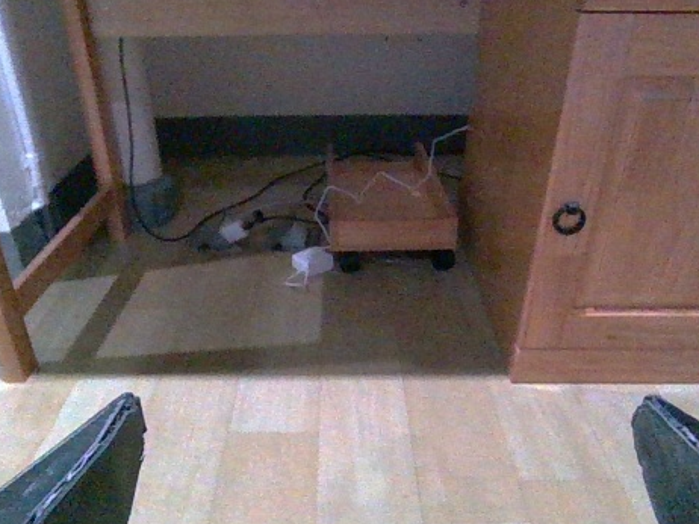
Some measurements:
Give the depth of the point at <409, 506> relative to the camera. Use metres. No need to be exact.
Around 0.73m.

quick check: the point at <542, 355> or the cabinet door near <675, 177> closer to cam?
The cabinet door near <675, 177>.

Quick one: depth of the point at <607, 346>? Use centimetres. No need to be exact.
Around 90cm.

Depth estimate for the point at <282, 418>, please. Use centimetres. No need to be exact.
Around 87cm.

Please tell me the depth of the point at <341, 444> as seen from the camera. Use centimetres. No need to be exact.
Around 82cm.

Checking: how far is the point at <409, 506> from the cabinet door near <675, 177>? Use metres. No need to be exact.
Around 0.53m.

